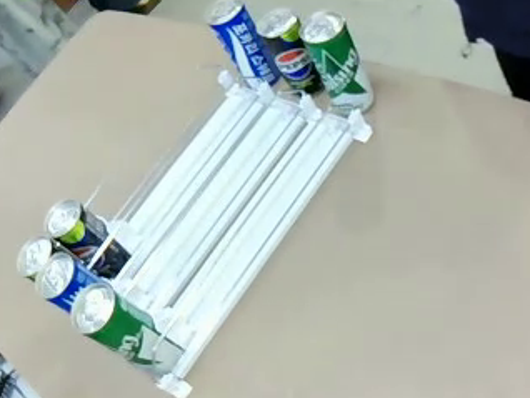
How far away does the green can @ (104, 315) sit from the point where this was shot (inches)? 21.5 in
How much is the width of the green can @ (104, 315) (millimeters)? 47 mm
